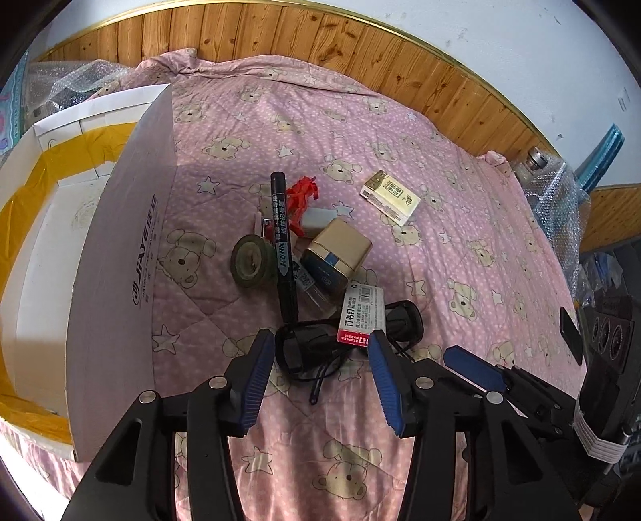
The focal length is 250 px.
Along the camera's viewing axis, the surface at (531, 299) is 35.4 cm out.
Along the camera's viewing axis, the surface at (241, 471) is 14.1 cm out.
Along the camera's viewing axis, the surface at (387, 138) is 43.4 cm out.
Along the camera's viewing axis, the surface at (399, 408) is 6.8 cm out.
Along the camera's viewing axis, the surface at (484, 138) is 52.8 cm out.
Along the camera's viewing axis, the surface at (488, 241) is 37.5 cm out.
